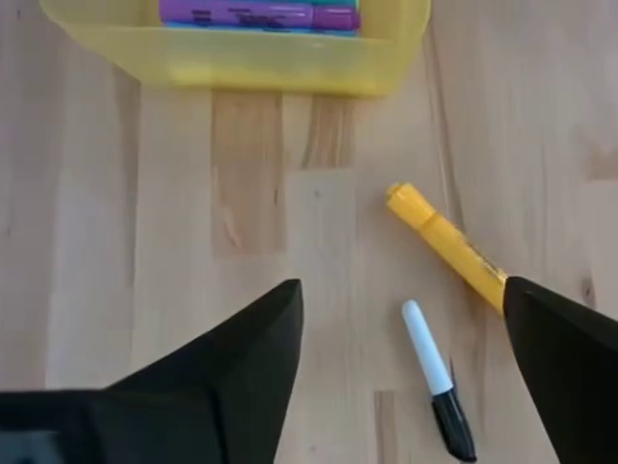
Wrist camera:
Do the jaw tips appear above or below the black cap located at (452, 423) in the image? above
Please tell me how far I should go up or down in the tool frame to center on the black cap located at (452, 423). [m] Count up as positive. -0.112
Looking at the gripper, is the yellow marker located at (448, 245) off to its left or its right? right
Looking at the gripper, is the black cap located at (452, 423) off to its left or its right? right
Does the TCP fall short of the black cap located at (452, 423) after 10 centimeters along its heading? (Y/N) N
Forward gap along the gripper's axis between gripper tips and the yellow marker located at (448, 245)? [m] 0.119
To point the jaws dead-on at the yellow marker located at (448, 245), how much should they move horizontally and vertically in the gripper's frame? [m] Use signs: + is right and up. 0.031, -0.034
